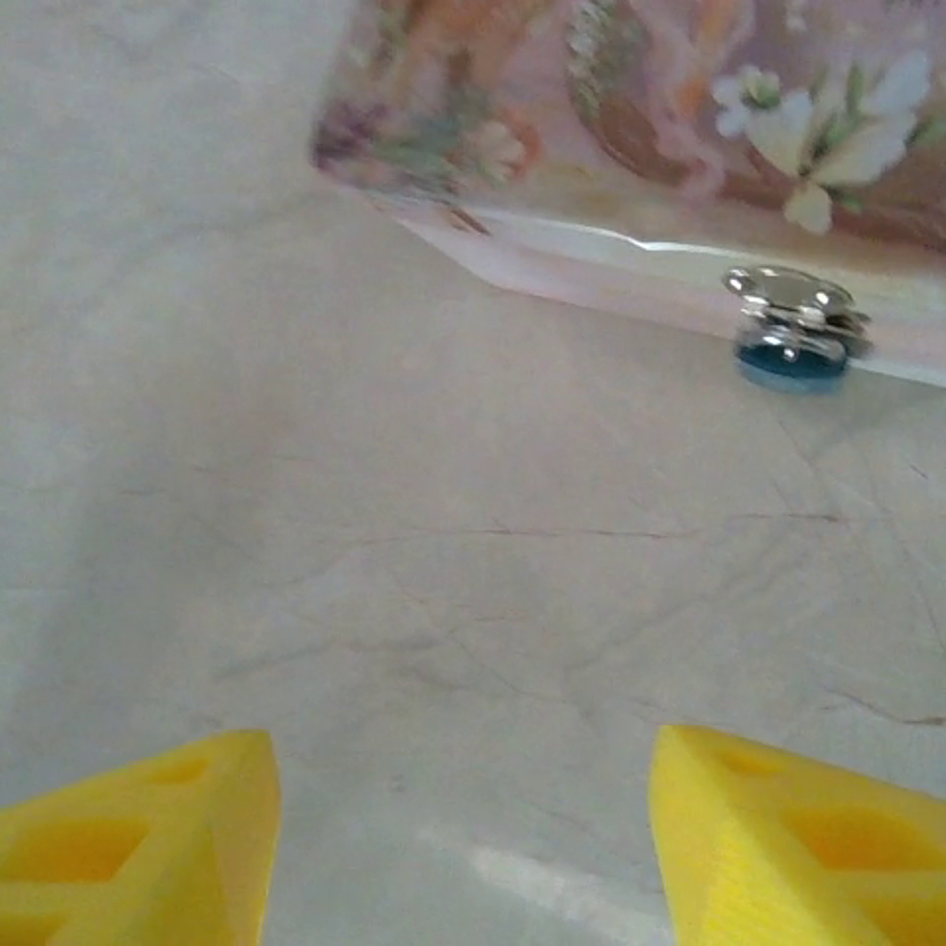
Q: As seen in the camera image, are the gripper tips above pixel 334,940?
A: Yes.
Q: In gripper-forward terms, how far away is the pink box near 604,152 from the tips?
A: 0.100 m.
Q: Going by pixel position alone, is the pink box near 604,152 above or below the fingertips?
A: Above.
